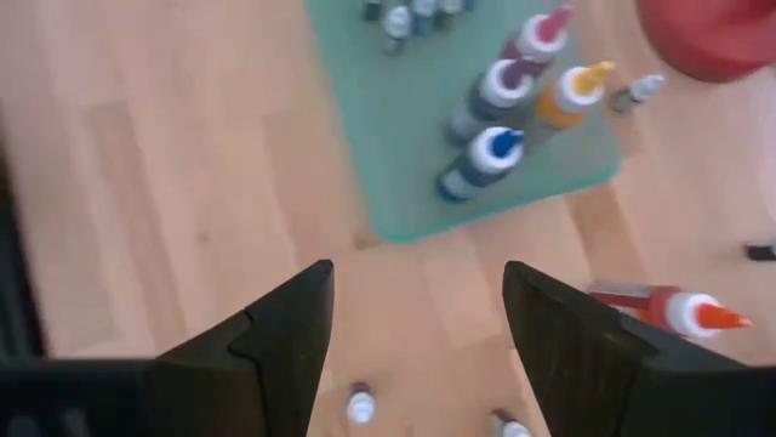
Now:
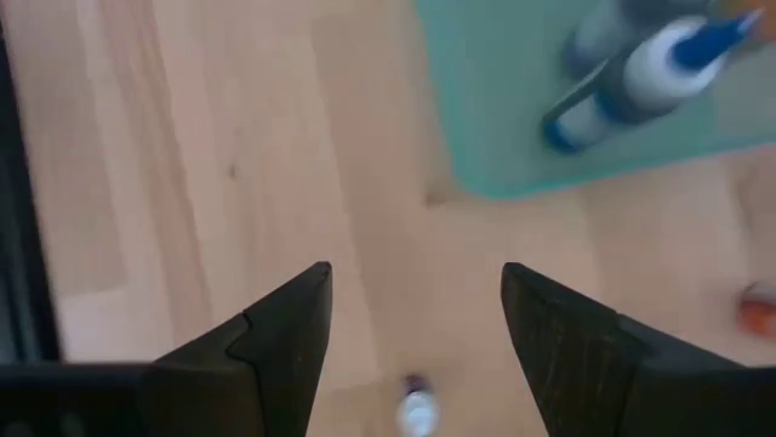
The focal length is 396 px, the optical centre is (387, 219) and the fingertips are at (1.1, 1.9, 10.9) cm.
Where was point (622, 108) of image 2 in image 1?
[474, 177]
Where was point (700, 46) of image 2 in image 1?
[502, 142]
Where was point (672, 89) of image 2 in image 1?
[496, 165]
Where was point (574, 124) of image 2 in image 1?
[452, 184]
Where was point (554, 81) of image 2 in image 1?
[440, 150]
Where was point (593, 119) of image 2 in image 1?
[462, 182]
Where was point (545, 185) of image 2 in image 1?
[440, 226]
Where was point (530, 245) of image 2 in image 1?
[437, 273]
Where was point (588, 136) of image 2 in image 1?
[464, 191]
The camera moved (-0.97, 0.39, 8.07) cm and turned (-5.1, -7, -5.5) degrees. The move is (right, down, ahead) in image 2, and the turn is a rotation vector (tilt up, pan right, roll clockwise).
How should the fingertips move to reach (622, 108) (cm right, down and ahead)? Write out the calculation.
In image 1: (474, 177)
Lens distortion: small
Without the rotation = (474, 177) rotated by (5.1, 7, 5.5) degrees = (533, 150)
Shift in x = 533 - 622 = -89 px
Pixels from centre = 533 - 387 = 146 px
Depth = (focal length · move right - pixels from centre · move ahead) / shift = (396 · (-0.97) - 146 · 8.07) / (-89) = (-384.12 - 1178.22) / (-89) = -1562.34 / (-89) = 17.6 cm
Right of the camera = (x - centre x) · depth / focal length = (622 - 387) · 17.6 / 396 = 10.4 cm
Down from the camera = (y - centre y) · depth / focal length = (108 - 219) · 17.6 / 396 = -4.9 cm
Offset = (right, down, depth) - fingertips = (10.4, -4.9, 17.6) - (1.1, 1.9, 10.9) = (9.3, -6.8, 6.7) cm
Is that point where the fingertips would close? no
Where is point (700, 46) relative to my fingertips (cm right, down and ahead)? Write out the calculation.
In image 1: (502, 142)
Lens distortion: small
Without the rotation = (502, 142) rotated by (5.1, 7, 5.5) degrees = (569, 115)
Shift in x = 569 - 700 = -131 px
Pixels from centre = 569 - 387 = 182 px
Depth = (focal length · move right - pixels from centre · move ahead) / shift = (396 · (-0.97) - 182 · 8.07) / (-131) = (-384.12 - 1468.74) / (-131) = -1852.86 / (-131) = 14.1 cm
Right of the camera ≈ 11.3 cm
Down from the camera ≈ -6.2 cm
Offset = (right, down, depth) - fingertips = (11.3, -6.2, 14.1) - (1.1, 1.9, 10.9) = (10.2, -8.1, 3.2) cm
Is that point where the fingertips would close? no
